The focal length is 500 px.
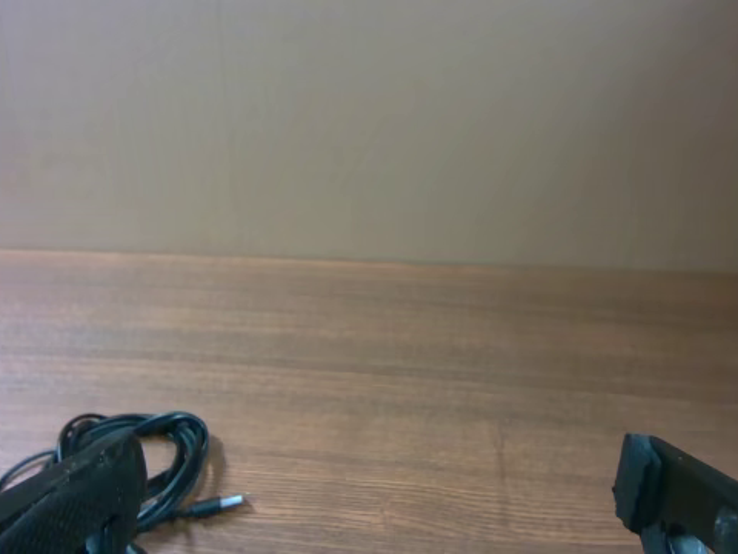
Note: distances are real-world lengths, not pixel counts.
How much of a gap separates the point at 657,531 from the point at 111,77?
0.654 metres

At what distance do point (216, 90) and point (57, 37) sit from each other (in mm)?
179

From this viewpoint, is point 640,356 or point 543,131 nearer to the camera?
point 640,356

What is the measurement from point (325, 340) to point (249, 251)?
232mm

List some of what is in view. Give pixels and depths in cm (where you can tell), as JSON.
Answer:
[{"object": "cables", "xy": [189, 440]}, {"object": "plain beige wall", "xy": [395, 125], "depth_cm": 56.4}]

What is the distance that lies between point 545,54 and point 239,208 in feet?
1.293

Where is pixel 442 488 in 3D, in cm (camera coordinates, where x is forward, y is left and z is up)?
(31.7, -4.7, -13.5)

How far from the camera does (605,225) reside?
0.589 metres

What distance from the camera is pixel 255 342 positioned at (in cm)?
47.1

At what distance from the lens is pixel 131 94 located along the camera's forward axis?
57.9cm

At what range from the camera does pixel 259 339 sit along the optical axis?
1.562 ft

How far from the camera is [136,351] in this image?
460 mm

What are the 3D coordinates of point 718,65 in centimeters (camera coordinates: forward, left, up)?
(50.1, -36.7, 22.2)

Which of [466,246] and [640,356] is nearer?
[640,356]

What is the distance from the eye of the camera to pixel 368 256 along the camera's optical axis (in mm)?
638

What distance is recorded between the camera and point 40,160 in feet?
2.052

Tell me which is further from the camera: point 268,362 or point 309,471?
point 268,362

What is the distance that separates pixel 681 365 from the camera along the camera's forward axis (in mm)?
430
